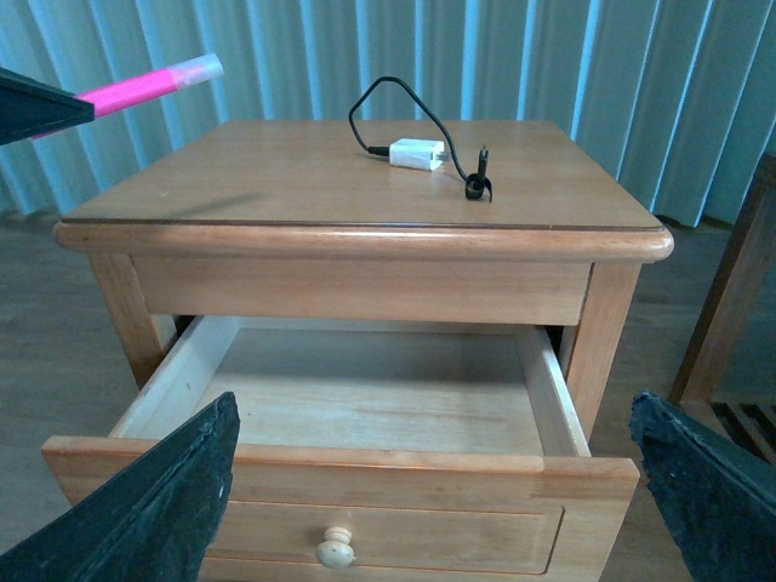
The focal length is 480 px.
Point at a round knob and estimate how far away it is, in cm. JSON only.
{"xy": [335, 552], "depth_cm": 30.6}
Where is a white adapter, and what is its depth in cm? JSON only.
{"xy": [421, 154], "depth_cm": 47.2}
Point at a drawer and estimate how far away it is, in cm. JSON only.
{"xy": [429, 439], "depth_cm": 43.6}
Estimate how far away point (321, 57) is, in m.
1.30
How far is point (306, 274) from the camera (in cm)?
38.9
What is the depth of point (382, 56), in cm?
129.4
